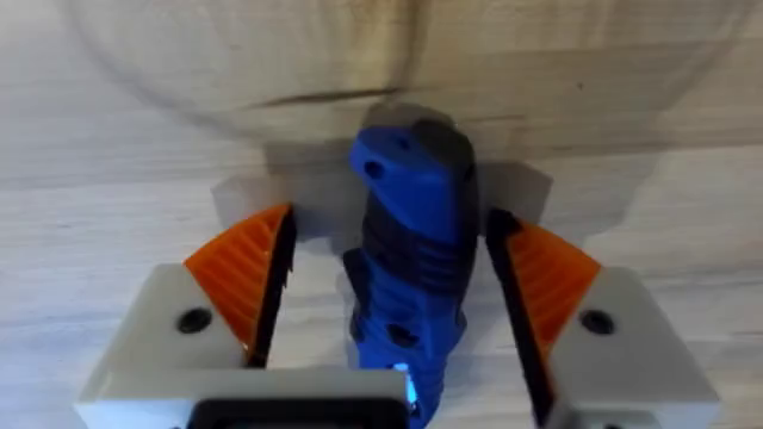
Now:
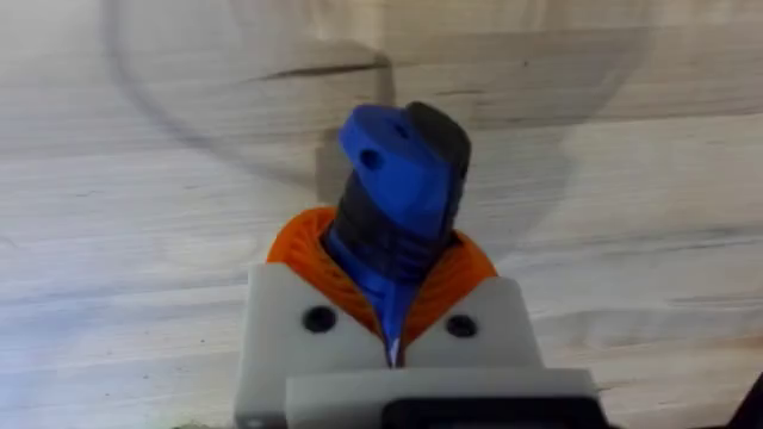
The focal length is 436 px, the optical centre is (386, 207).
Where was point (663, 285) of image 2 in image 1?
[725, 318]
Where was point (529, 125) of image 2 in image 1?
[580, 154]
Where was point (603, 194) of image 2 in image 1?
[664, 227]
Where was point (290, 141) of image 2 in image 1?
[296, 171]
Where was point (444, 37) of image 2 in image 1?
[477, 57]
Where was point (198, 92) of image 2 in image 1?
[189, 121]
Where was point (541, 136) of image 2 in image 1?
[594, 166]
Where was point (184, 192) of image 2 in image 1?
[184, 222]
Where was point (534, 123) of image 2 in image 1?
[586, 152]
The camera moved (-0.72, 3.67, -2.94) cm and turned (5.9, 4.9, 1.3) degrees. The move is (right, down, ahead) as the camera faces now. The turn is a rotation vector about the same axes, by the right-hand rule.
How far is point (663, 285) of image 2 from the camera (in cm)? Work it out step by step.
In image 1: (725, 318)
Lens distortion: small
Corrected for the turn = (725, 318) rotated by (-5.9, -4.9, -1.3) degrees = (680, 352)
Parallax in y = 352 - 285 = 67 px
Pixels from centre = 352 - 207 = 145 px
Depth = (focal length * move down - pixels from centre * move ahead) / parallax = (436 * 3.67 - 145 * (-2.94)) / 67 = (1600.12 - (-426.3)) / 67 = 2026.42 / 67 = 30.2 cm
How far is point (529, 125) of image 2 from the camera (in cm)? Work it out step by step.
In image 1: (580, 154)
Lens distortion: small
Corrected for the turn = (580, 154) rotated by (-5.9, -4.9, -1.3) degrees = (535, 196)
Parallax in y = 196 - 125 = 71 px
Pixels from centre = 196 - 207 = -11 px
Depth = (focal length * move down - pixels from centre * move ahead) / parallax = (436 * 3.67 - (-11) * (-2.94)) / 71 = (1600.12 - 32.34) / 71 = 1567.78 / 71 = 22.1 cm
